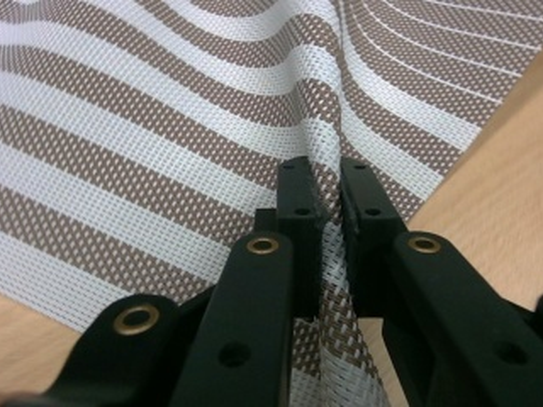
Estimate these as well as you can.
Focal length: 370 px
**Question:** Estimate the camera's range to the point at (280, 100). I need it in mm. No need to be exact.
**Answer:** About 149 mm

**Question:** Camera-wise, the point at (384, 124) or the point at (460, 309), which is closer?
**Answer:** The point at (460, 309)

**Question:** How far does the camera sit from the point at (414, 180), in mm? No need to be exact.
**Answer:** About 142 mm

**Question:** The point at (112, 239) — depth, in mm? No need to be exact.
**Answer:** About 124 mm

